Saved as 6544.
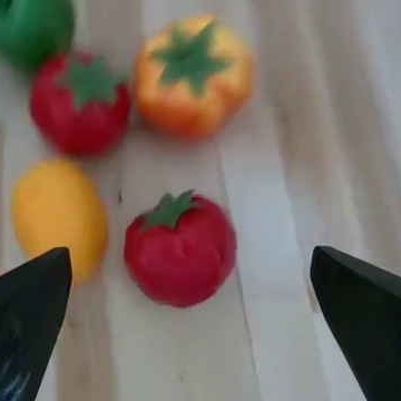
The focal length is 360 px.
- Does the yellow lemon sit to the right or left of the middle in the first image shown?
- Left
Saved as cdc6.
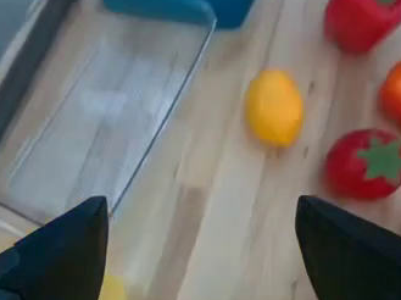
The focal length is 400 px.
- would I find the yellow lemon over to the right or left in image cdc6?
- Right
